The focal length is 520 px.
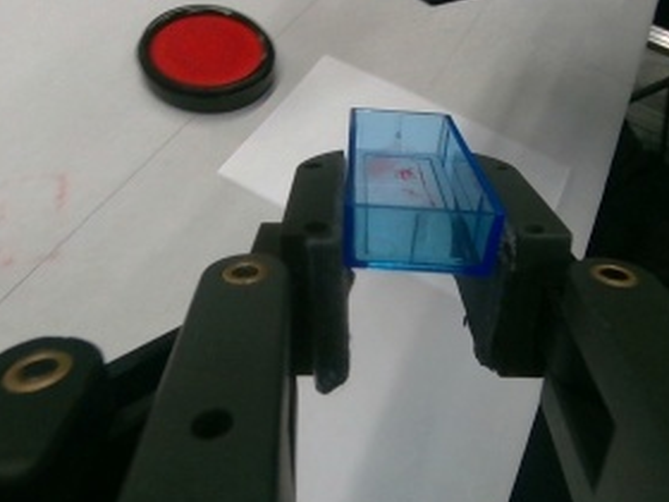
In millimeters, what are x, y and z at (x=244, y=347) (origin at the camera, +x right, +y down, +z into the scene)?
(-11, 12, 63)

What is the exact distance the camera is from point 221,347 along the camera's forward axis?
6.3 centimetres

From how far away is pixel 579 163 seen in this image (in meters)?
0.27

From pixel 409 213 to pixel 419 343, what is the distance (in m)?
0.14

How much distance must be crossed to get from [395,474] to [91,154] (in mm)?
191

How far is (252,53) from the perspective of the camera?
27.1 cm

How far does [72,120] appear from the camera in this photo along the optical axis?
252mm

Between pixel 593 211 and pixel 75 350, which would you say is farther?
pixel 593 211

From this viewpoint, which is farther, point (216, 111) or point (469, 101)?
point (469, 101)

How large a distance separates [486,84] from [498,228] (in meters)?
0.24

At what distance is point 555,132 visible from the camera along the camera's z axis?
0.28 metres

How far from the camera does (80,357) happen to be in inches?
2.38

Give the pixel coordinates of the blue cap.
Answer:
(421, 192)

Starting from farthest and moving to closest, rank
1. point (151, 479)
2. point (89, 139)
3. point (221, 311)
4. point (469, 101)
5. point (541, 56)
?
point (541, 56)
point (469, 101)
point (89, 139)
point (221, 311)
point (151, 479)

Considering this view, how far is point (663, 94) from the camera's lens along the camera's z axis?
49.39 inches

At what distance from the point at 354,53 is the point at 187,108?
0.337ft

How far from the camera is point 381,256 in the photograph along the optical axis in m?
0.09

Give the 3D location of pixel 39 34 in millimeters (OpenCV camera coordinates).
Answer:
(-155, -114, 280)

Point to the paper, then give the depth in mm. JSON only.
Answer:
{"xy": [307, 115], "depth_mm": 269}
